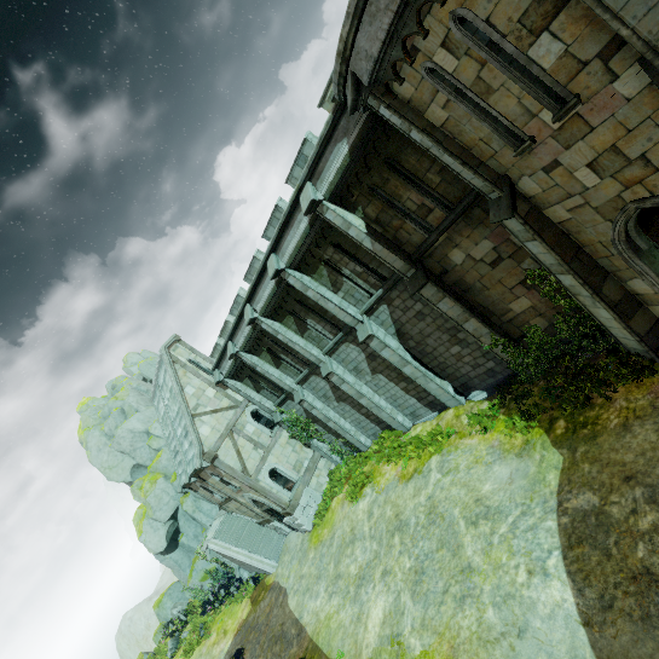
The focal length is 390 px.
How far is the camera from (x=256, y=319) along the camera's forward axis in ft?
60.3

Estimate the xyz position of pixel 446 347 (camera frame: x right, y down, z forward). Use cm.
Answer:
(453, 72, 1502)

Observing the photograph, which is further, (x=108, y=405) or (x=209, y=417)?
(x=108, y=405)

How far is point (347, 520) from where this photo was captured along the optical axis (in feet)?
62.0

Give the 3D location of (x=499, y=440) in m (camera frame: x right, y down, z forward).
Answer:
(5.69, 3.73, 12.94)

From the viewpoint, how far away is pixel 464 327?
44.1 ft

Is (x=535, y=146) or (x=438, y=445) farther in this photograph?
(x=438, y=445)

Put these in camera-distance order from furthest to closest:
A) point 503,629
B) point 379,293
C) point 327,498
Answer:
point 327,498, point 379,293, point 503,629

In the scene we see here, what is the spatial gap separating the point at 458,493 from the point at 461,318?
577 cm

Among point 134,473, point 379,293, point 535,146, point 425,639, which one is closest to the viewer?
point 535,146

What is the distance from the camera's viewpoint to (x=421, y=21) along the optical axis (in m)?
6.95

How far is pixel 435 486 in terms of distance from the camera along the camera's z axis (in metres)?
13.7

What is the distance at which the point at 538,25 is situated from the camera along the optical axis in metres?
6.26

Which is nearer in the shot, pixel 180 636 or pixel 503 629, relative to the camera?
pixel 503 629

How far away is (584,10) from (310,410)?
18991mm

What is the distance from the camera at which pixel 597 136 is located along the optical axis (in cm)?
698

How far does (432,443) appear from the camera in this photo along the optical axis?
15.5 meters

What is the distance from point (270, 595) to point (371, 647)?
1255cm

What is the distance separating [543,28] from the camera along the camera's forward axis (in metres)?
6.26

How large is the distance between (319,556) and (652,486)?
15818 millimetres

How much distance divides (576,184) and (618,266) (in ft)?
8.10

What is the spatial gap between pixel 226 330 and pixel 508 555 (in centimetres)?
2207

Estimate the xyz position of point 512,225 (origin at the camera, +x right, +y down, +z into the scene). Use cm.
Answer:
(444, -253, 955)
